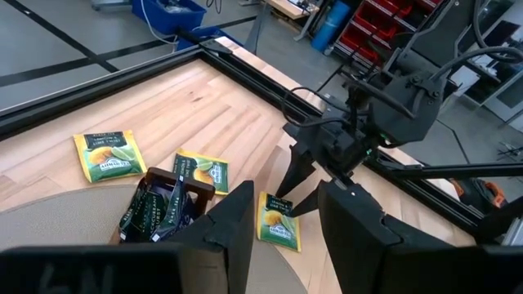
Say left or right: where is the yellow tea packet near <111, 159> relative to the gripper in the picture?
Left.
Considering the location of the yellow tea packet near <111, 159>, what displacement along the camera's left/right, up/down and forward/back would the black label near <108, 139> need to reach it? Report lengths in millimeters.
Right by 16 millimetres, down by 25 millimetres, back by 21 millimetres.
